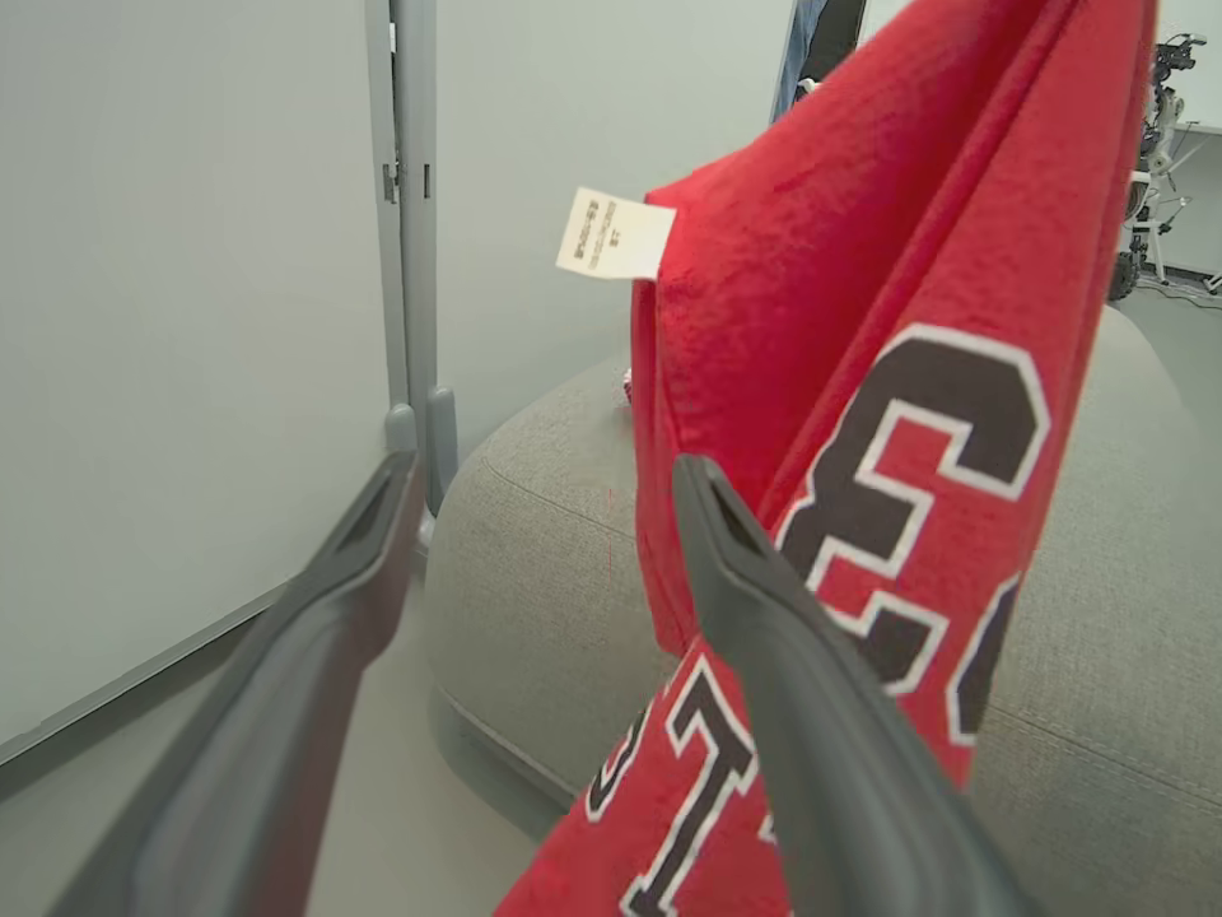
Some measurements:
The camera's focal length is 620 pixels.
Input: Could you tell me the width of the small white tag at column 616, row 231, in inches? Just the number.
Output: 1.1
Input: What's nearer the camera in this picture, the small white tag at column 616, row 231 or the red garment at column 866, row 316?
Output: red garment
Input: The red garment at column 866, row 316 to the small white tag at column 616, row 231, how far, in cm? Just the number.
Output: 6.9
